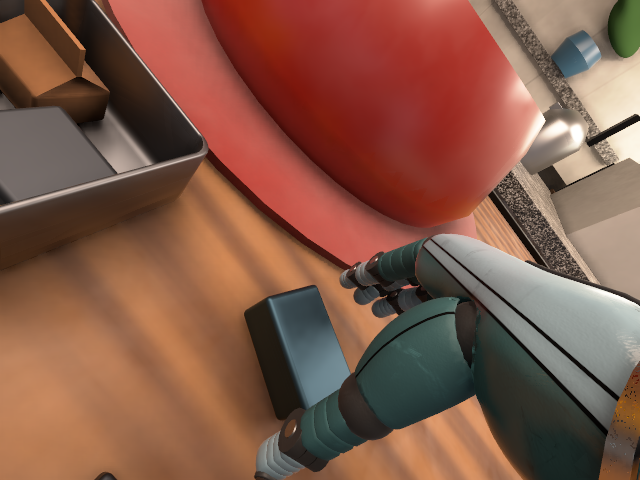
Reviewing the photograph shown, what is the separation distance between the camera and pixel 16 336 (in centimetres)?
10.7

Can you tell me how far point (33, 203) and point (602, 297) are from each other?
147mm

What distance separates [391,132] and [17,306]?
23.4 centimetres

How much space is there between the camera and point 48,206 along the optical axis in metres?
0.096

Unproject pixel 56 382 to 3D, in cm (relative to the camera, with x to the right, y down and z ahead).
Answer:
(-9.6, 5.2, 10.8)

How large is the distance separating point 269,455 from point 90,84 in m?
0.178

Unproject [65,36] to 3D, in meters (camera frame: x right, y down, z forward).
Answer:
(-0.103, -0.083, 0.120)

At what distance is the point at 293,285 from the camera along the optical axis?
0.201 m

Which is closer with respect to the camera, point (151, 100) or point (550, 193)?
point (151, 100)

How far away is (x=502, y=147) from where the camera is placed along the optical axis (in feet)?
0.875

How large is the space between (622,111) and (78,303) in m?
2.487

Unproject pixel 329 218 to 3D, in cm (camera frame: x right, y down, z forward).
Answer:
(0.8, -1.7, 23.9)

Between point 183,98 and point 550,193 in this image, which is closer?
point 183,98

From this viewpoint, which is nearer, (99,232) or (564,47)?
(99,232)

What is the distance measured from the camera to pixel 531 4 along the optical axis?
5.408 feet

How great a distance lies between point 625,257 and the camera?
4.321 ft

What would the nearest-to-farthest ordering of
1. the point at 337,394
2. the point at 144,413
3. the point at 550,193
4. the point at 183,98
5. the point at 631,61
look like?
1. the point at 337,394
2. the point at 144,413
3. the point at 183,98
4. the point at 631,61
5. the point at 550,193

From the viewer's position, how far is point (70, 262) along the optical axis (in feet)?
0.416

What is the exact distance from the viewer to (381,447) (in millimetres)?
188

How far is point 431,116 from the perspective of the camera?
228 mm

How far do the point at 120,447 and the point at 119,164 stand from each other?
0.130 meters

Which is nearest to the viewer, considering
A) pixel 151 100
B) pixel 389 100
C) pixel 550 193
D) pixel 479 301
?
pixel 479 301

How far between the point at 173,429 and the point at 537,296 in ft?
0.462
